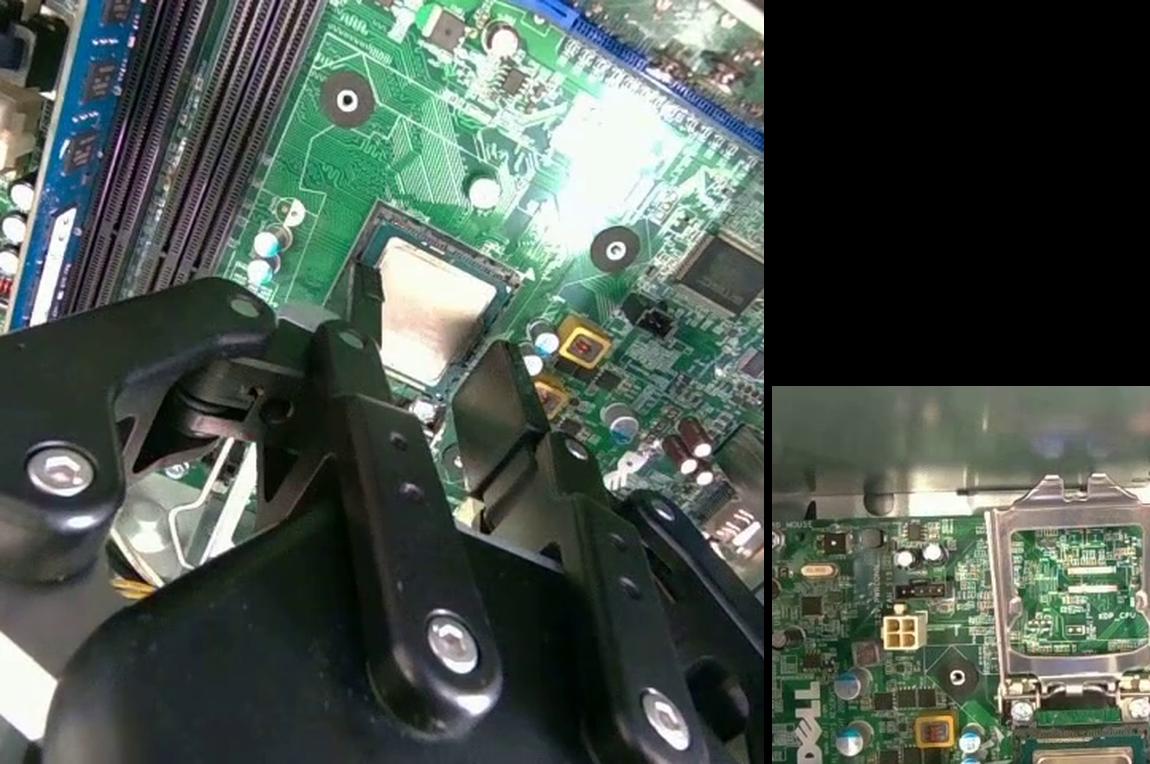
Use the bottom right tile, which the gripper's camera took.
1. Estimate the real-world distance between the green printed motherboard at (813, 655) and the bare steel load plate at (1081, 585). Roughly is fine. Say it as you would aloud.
Nine centimetres.
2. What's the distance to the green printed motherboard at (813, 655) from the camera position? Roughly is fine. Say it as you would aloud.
Eighteen centimetres.
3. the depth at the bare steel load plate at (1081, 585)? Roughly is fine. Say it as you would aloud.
Seventeen centimetres.
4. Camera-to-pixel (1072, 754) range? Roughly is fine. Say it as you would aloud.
Sixteen centimetres.
